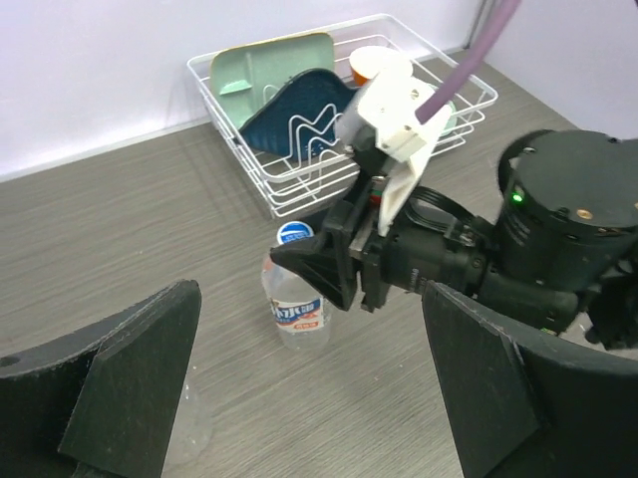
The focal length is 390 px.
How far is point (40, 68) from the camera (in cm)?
54.5
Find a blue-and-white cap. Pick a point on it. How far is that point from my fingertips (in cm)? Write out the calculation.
Where the fingertips would meet: pixel (311, 289), depth ~ 14.9 cm
Blue-and-white cap: pixel (295, 229), depth ~ 32.4 cm
Ahead = object depth - fingertip depth = 32.4 - 14.9 = 17.5 cm
Right of the fingertips ~ -1.7 cm
Down from the fingertips ~ -2.8 cm
Total distance = sqrt(ahead**2 + right**2 + down**2) = sqrt(17.5**2 + (-1.7)**2 + (-2.8)**2) = 17.8 cm
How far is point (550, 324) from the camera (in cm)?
20.8
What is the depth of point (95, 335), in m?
0.091
